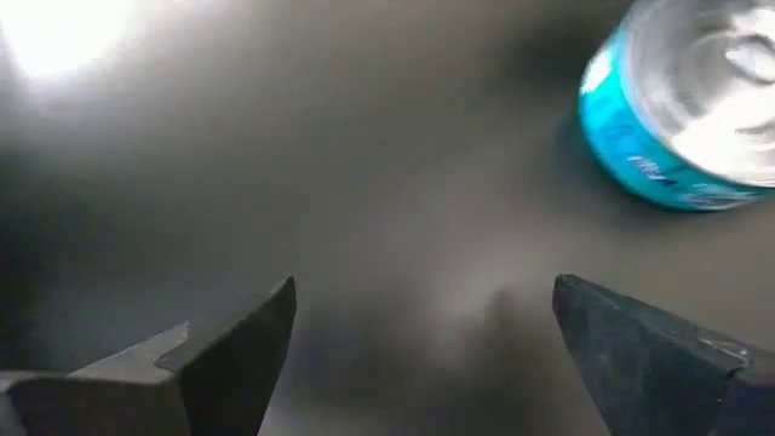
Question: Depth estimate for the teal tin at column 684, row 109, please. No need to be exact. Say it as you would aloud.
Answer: five inches

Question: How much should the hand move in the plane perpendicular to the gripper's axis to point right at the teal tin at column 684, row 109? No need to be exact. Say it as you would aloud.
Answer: right by three inches, up by two inches

